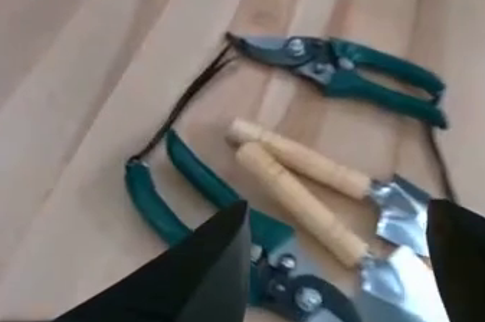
In the tool frame, the up-or-down offset from the tool line to the wooden-handled trowel at (399, 301) is 119 mm down.
Depth-wise, along the approach, the wooden-handled trowel at (399, 301) lies in front of the fingers by 120 mm.
The arm's lateral step to align the jaws with the small trowel at (402, 200) is 50 mm to the right.
The wooden-handled trowel at (399, 301) lies to the gripper's right.
The approach depth from the fingertips to the small trowel at (402, 200) is about 168 mm.
